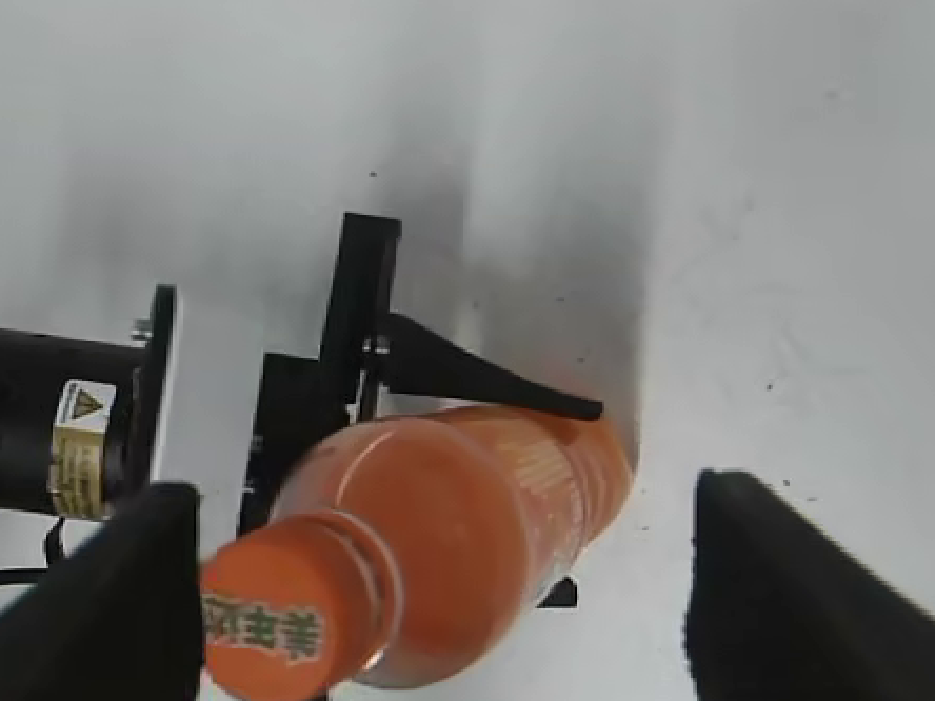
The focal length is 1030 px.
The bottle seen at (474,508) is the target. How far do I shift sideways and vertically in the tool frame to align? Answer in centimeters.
right 0.7 centimeters / down 4.4 centimeters

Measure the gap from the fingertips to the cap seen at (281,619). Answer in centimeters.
around 5.6 centimeters

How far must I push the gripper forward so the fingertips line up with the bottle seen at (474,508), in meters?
around 0.077 meters

